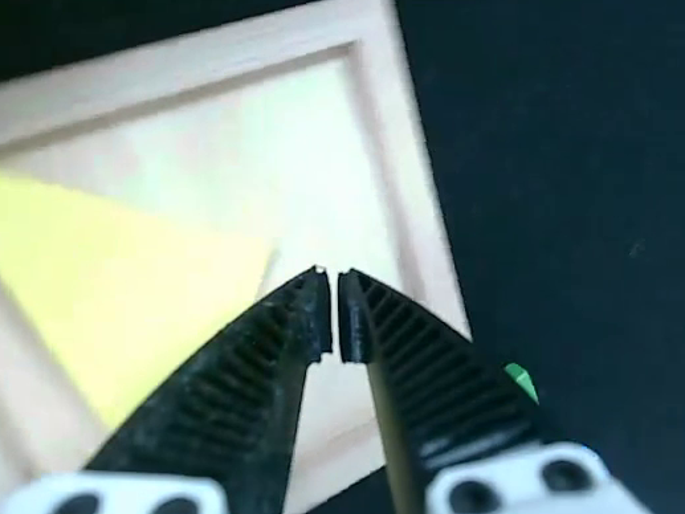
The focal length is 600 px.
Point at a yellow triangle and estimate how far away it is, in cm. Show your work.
Pixel: (123, 292)
Opposite edges: (73, 380), (119, 206)
Size in pixels = √((119 − 73)² + (380 − 206)²) = 180 px
True size ≈ 4.1 cm
Depth = focal length × true size ÷ size in pixels = 600 × 4.1 ÷ 180 = 13.7 cm
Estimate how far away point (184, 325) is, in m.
0.148
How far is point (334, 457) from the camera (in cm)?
16.8
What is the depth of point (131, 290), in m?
0.141
